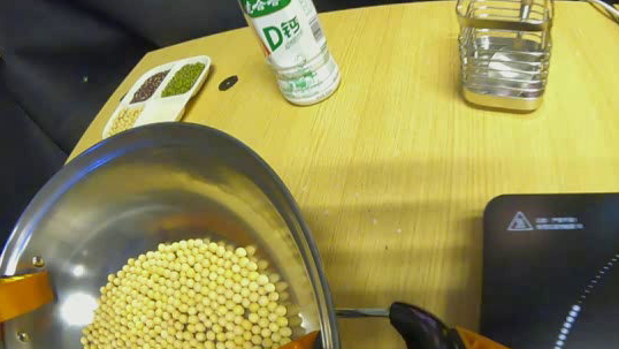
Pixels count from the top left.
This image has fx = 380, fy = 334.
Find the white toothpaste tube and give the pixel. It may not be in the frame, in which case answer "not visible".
not visible
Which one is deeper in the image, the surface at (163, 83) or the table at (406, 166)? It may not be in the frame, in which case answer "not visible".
The surface at (163, 83) is deeper.
